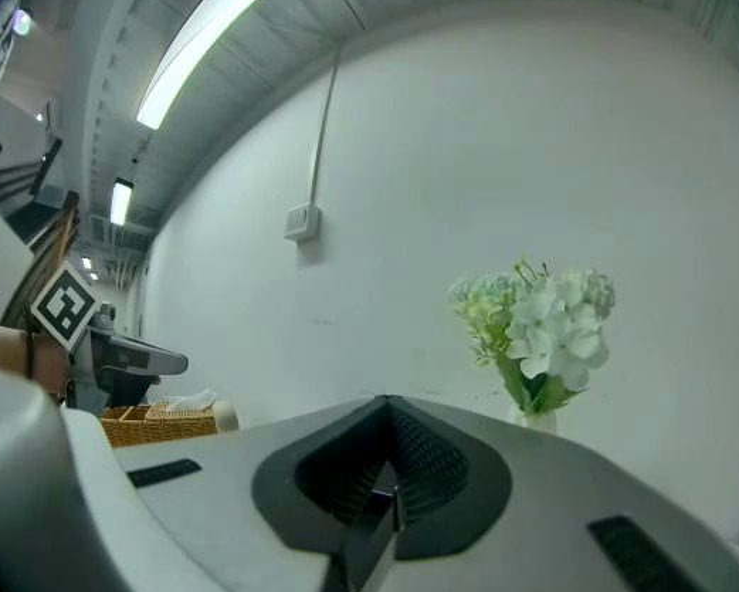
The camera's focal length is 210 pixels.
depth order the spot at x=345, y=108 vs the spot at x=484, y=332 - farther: spot at x=345, y=108
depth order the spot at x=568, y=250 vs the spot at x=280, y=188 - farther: spot at x=280, y=188
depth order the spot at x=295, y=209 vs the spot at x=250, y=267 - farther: spot at x=250, y=267
